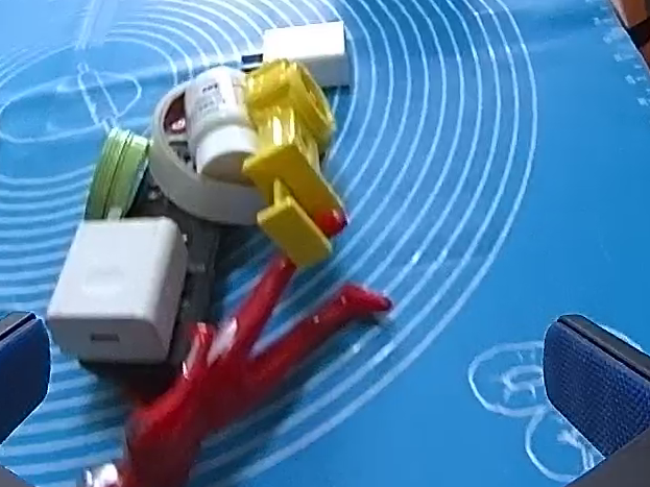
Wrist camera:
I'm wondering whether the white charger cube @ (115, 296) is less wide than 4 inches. Yes
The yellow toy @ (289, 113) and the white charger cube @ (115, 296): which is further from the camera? The yellow toy, it's more distant.
